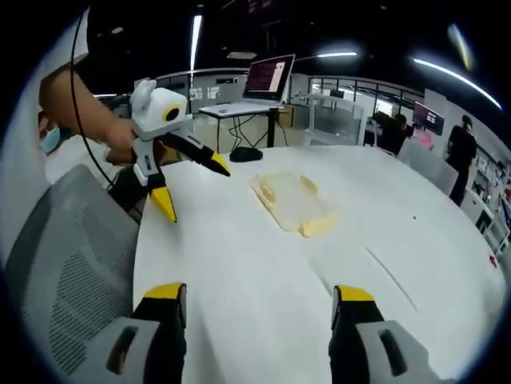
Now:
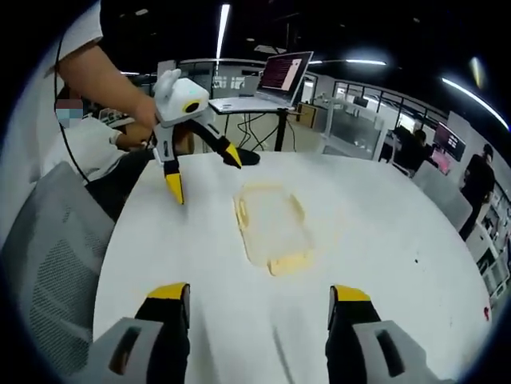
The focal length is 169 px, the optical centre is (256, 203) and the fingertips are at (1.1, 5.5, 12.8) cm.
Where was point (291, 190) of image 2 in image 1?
[300, 172]
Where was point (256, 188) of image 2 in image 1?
[270, 175]
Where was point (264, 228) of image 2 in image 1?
[287, 203]
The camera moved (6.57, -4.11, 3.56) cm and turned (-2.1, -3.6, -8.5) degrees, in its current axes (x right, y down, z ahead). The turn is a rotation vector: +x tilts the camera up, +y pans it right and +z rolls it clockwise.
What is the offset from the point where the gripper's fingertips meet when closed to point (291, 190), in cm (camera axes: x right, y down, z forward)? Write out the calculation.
Same point in image 1: (300, 172)
Lens distortion: too large to triangulate
Depth by eye ≈ 37.3 cm
Right of the camera ≈ 7.7 cm
Down from the camera ≈ -3.1 cm
Offset = (right, down, depth) − fingertips = (7.7, -3.1, 37.3) − (1.1, 5.5, 12.8) = (6.6, -8.6, 24.5) cm
Is that point where the fingertips would close? no
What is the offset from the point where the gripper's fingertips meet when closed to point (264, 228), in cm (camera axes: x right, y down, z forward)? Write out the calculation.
Same point in image 1: (287, 203)
Lens distortion: small
Without the rotation = (287, 203) rotated by (2.1, 3.6, 8.5) degrees = (298, 202)
Disparity in x = 298 − 264 = 34 px
Pixels from centre = 298 − 256 = 42 px
Depth = (focal length × move right − pixels from centre × move ahead) ÷ disparity = (169 × 6.57 − 42 × 3.56) ÷ 34 = (1110.33 − 149.52) ÷ 34 = 960.81 ÷ 34 = 28.3 cm
Right of the camera = (x − centre x) × depth ÷ focal length = (264 − 256) × 28.3 ÷ 169 = 1.3 cm
Down from the camera = (y − centre y) × depth ÷ focal length = (228 − 203) × 28.3 ÷ 169 = 4.2 cm
Offset = (right, down, depth) − fingertips = (1.3, 4.2, 28.3) − (1.1, 5.5, 12.8) = (0.2, -1.3, 15.5) cm
Is that point where the fingertips would close? no
